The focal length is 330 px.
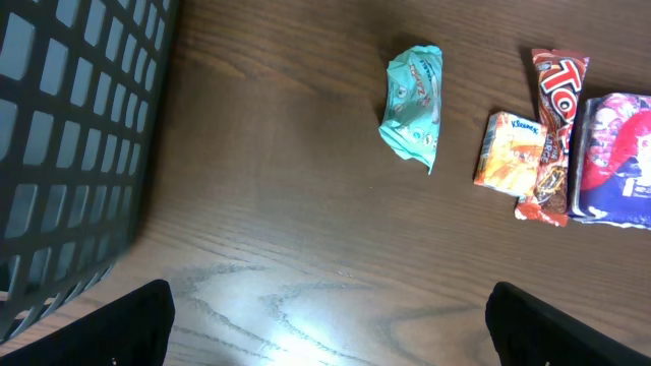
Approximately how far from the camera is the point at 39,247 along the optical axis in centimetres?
17.4

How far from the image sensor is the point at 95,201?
223mm

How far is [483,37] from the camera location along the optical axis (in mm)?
352

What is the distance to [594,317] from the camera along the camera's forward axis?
348 mm

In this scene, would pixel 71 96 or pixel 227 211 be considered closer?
pixel 71 96

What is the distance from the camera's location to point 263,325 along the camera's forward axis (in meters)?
0.33

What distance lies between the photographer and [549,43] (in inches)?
14.06

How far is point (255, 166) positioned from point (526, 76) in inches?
11.95

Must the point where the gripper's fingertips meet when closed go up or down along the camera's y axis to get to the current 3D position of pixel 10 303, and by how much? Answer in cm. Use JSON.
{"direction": "down", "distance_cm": 2.5}

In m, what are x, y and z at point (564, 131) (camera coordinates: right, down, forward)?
(0.230, -0.051, 0.319)

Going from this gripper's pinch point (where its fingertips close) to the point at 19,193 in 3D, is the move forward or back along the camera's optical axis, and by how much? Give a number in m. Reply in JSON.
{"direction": "forward", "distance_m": 0.058}

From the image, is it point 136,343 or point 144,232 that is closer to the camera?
point 136,343

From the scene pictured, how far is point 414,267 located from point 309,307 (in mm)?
113

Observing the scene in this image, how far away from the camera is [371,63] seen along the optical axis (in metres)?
0.34

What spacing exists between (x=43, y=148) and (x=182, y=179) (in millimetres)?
163

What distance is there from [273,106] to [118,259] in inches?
7.84

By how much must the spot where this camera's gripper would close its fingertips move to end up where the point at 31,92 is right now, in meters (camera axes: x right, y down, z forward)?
(-0.134, -0.075, 0.053)

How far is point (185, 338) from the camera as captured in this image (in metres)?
0.32

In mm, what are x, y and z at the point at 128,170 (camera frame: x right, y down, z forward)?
(-163, -11, 268)

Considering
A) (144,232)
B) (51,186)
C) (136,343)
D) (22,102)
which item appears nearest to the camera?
(136,343)

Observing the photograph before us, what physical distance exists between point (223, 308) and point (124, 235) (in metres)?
0.11

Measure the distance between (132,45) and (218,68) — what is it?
104mm

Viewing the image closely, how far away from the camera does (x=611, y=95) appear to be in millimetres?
304

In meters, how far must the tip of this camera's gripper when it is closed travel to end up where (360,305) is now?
0.26

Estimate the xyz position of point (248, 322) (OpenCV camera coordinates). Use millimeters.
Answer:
(-78, 137, 324)

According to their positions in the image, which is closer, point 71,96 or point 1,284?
point 1,284

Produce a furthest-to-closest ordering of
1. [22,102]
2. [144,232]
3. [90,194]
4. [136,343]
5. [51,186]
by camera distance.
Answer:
1. [144,232]
2. [90,194]
3. [51,186]
4. [22,102]
5. [136,343]
